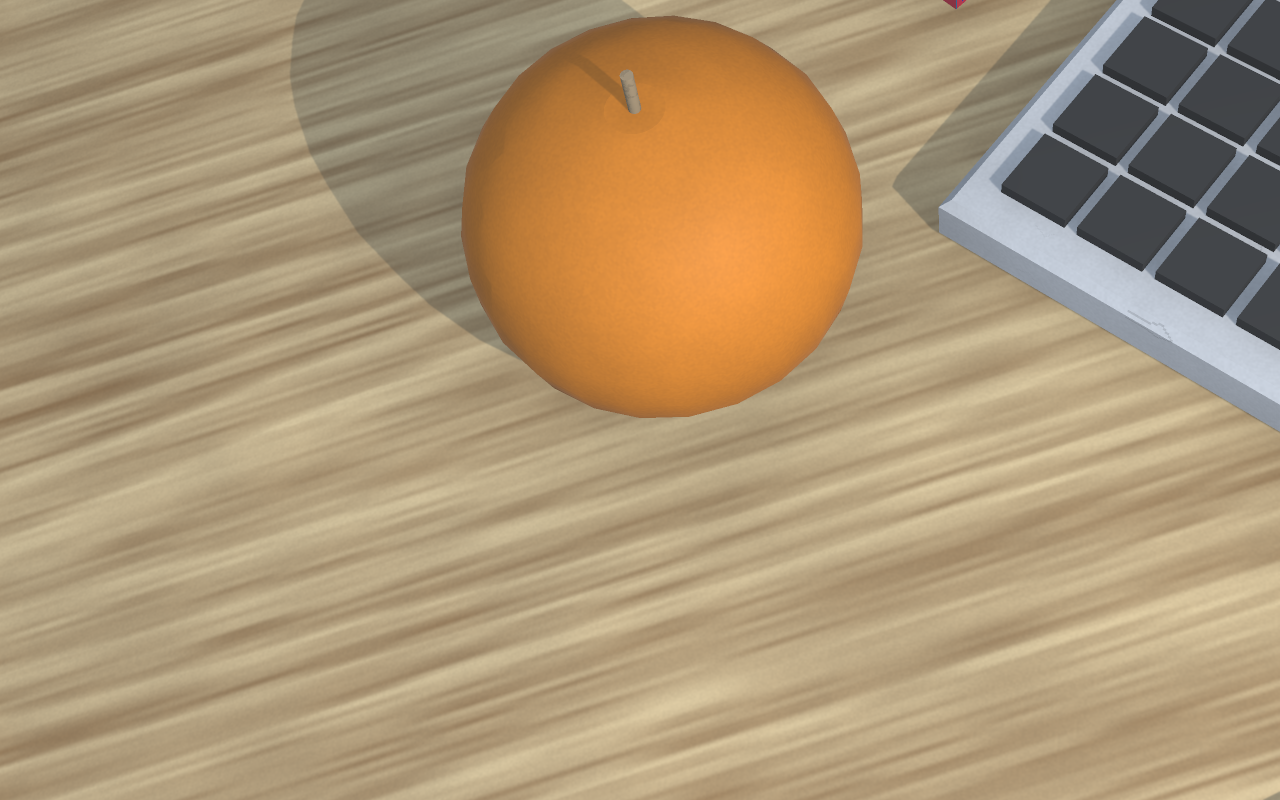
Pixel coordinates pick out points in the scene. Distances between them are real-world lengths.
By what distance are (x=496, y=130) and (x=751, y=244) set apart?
0.187 ft

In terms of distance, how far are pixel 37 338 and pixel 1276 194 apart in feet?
0.912

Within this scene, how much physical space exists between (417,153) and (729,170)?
0.124 m

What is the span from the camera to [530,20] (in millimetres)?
476

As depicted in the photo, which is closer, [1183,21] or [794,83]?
[794,83]

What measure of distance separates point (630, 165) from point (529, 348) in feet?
0.144

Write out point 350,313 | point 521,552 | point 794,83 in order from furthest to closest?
point 350,313
point 521,552
point 794,83

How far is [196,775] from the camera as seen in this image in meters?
0.396

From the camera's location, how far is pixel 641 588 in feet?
1.314

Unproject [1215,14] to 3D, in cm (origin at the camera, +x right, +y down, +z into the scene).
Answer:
(12.6, -8.5, 42.6)

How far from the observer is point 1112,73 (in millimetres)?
425

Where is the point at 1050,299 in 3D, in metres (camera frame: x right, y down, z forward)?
(0.088, -0.022, 0.418)

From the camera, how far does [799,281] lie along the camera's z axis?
1.211ft

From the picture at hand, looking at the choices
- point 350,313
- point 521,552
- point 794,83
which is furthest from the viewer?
point 350,313

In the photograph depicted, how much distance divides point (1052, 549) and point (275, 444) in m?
0.169

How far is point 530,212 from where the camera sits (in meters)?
0.366

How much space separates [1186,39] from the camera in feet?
1.392

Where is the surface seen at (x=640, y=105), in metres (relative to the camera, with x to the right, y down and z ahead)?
(0.000, -0.055, 0.363)

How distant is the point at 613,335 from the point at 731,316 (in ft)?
0.074

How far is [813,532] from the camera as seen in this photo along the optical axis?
1.315ft

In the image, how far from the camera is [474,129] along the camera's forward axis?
46.3 cm

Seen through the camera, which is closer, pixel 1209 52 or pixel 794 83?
pixel 794 83
